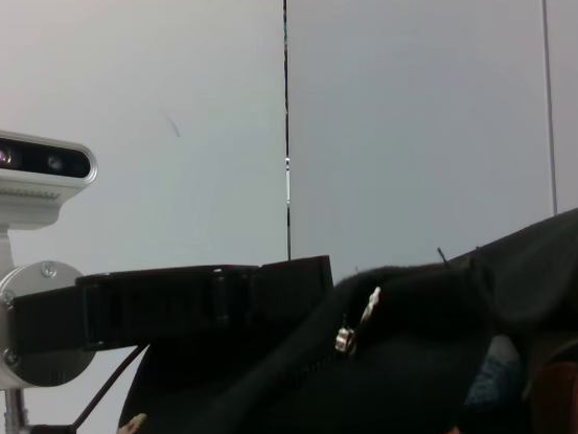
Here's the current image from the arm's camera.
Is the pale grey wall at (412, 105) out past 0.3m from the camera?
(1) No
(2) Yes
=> (2)
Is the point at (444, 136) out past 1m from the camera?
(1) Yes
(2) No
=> (2)
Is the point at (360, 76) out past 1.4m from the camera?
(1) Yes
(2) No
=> (2)
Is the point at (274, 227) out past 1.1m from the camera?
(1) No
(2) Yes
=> (1)
